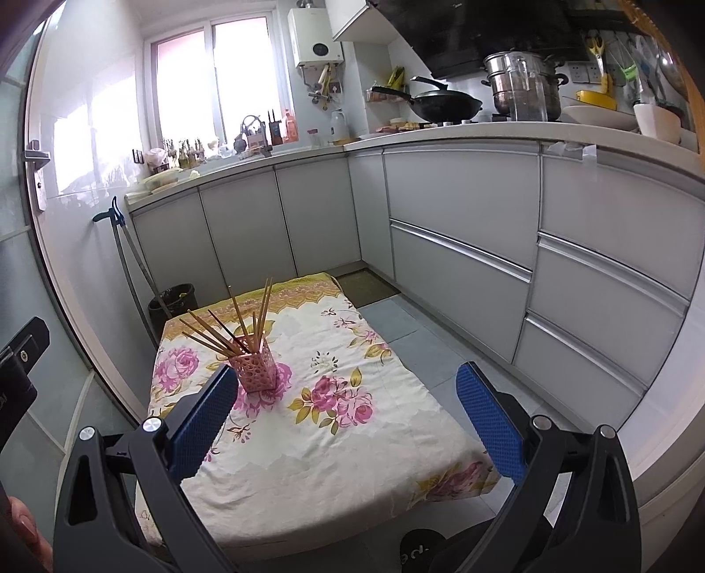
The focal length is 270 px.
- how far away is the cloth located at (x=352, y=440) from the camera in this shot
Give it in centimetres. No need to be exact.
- about 39cm
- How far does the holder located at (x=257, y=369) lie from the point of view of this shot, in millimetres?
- about 494mm
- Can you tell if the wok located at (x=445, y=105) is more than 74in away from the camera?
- no
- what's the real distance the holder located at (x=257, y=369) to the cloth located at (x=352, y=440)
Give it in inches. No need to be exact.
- about 9in
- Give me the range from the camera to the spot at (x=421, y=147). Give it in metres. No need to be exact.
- about 0.81m
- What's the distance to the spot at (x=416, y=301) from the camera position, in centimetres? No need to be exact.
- about 123cm
